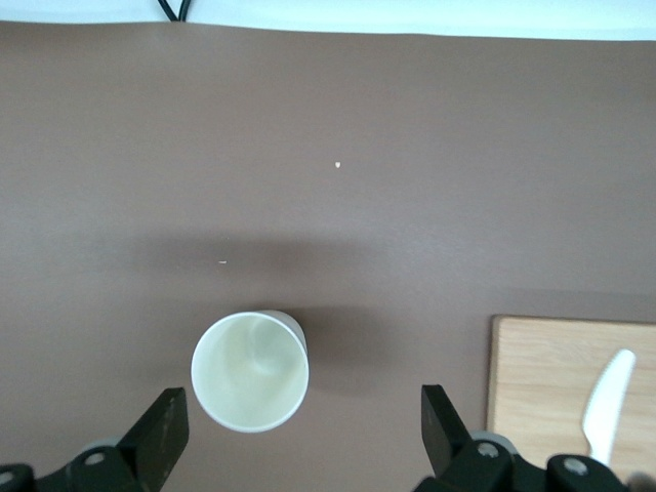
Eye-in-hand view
Left or right of the claw is the cup at (249, 363)?
Left!
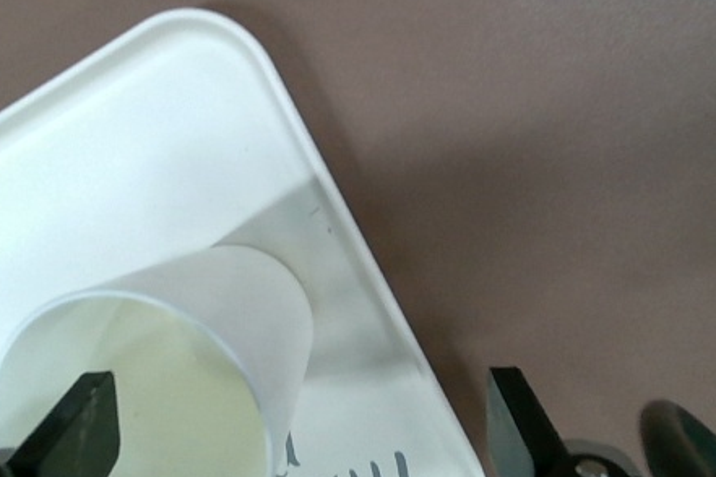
Left or right of the claw is the cup at (194, 468)?
Left!
